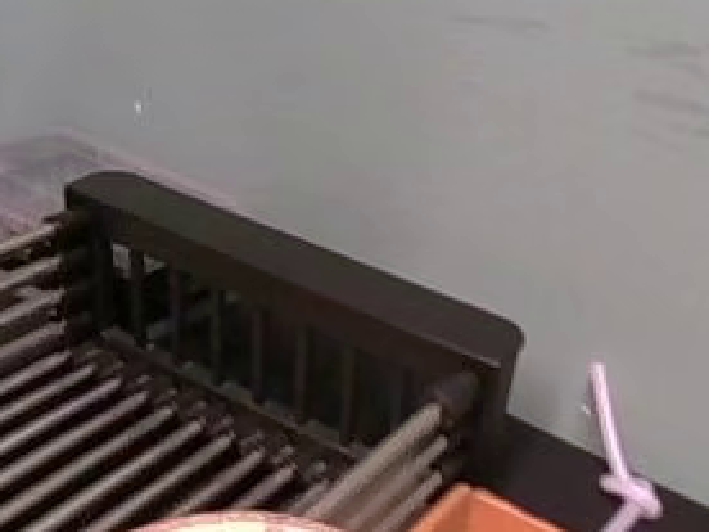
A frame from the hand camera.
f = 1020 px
From the camera's point of view, is point column 188, row 8 or point column 484, row 6 farther away? Answer in a sentence.

Depth comparison of point column 484, row 6 and point column 188, row 8: the farther is point column 188, row 8.

Point column 664, row 425 vs point column 260, row 101, which is nearer the lens? Answer in a sentence.

Looking at point column 664, row 425 and point column 260, row 101, the camera sits closer to point column 664, row 425.

Which is closer: point column 116, row 273, point column 44, row 155? Answer in a sentence.

Between point column 116, row 273 and point column 44, row 155, the lens is nearest to point column 116, row 273.

What is the depth value of point column 273, row 420 (centimetres)? Answer in a sentence.

Seen from the camera, point column 273, row 420 lies at a depth of 42 centimeters.

